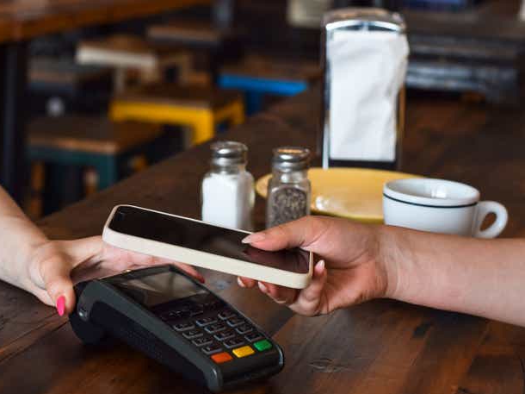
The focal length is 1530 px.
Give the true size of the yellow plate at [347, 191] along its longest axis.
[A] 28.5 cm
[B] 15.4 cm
[B]
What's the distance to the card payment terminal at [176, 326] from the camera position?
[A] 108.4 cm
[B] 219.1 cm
[A]
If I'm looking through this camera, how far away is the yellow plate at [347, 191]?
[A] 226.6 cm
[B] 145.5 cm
[B]
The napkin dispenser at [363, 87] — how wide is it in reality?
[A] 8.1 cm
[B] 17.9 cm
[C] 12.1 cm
[A]
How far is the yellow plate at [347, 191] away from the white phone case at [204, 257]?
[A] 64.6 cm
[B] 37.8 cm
[B]
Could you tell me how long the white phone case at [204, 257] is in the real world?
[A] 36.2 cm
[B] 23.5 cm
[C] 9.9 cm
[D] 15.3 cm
[D]
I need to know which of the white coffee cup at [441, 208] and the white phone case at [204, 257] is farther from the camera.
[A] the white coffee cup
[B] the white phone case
[A]
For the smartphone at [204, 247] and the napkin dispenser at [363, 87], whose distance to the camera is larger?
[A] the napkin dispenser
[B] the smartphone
[A]
